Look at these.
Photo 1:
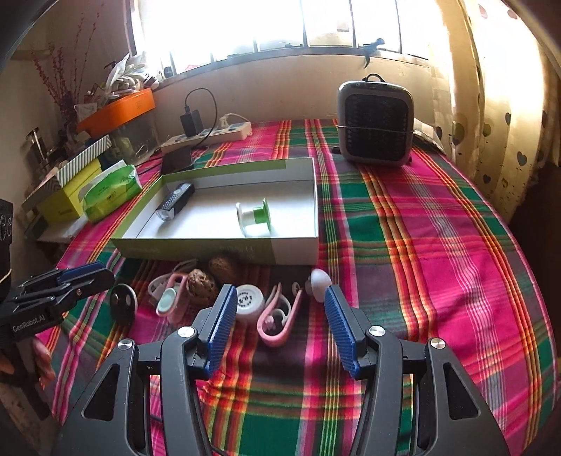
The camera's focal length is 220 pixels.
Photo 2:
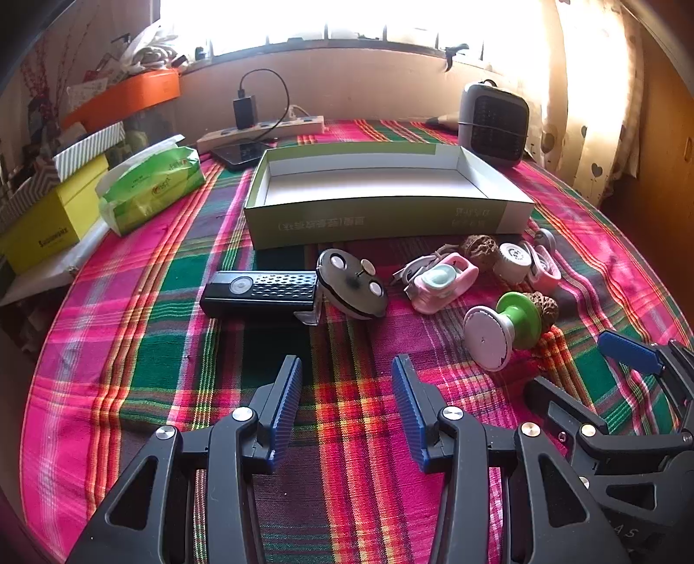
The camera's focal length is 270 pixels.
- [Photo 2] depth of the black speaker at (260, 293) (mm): 131
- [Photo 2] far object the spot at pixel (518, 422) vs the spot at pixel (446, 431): spot at pixel (518, 422)
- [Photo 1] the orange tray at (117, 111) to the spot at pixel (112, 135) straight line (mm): 85
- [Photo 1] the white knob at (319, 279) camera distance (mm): 154
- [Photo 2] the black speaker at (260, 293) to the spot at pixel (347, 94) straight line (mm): 613
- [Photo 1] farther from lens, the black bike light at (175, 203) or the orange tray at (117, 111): orange tray
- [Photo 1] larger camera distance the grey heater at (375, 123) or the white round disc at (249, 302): grey heater
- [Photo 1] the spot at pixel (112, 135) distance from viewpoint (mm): 444
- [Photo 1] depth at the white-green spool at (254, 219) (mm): 227
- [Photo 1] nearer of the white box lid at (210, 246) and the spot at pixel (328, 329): spot at pixel (328, 329)
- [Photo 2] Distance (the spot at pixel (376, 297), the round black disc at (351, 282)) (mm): 16
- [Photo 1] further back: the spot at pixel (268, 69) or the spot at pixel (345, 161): spot at pixel (268, 69)
